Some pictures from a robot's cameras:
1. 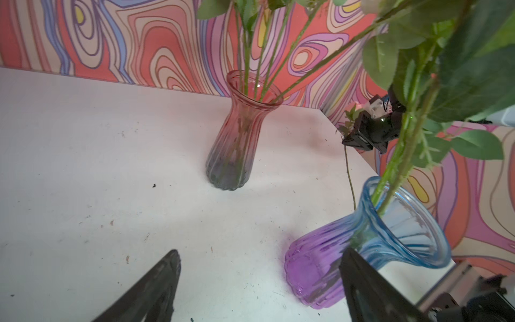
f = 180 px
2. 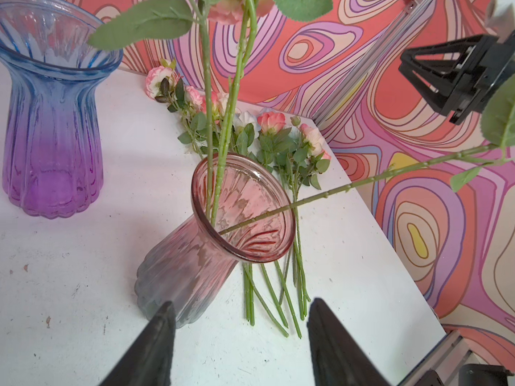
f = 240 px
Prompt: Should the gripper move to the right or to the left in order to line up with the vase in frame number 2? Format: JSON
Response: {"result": "left"}

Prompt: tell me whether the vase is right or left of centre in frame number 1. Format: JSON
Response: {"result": "right"}

